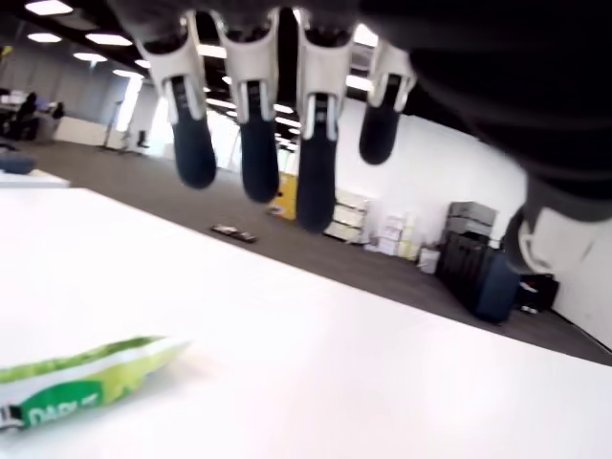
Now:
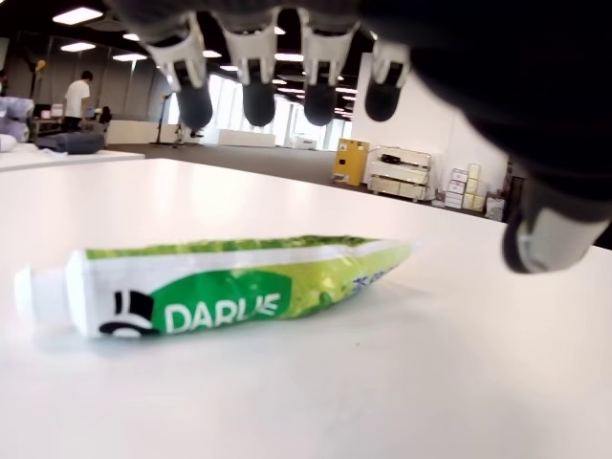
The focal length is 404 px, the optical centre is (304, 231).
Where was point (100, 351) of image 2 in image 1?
out of view
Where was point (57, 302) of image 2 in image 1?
out of view
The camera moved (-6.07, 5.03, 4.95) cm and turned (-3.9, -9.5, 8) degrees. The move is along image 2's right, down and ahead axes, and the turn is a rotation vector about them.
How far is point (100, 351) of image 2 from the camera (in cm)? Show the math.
Match in image 1: out of view, so can't triangulate
Estimated depth ≈ 10.1 cm
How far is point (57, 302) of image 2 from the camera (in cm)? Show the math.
Match in image 1: out of view, so can't triangulate
Estimated depth ≈ 9.0 cm
